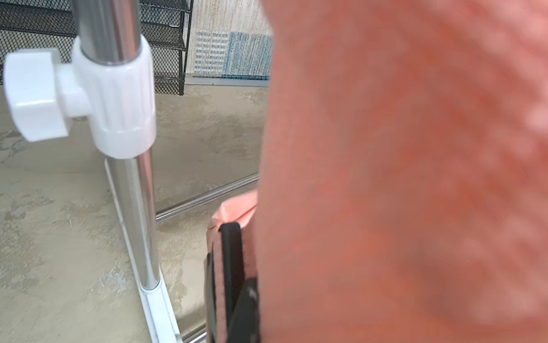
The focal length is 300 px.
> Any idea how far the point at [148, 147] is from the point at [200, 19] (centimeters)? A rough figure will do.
49 cm.
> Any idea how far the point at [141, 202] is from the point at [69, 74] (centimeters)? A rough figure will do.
8 cm.
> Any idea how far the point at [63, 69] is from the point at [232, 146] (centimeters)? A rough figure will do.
48 cm.
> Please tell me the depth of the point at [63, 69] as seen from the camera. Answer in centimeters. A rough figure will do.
10 cm.
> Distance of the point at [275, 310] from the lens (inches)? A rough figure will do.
3 in.
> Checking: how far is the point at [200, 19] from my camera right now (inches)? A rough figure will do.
21 in.
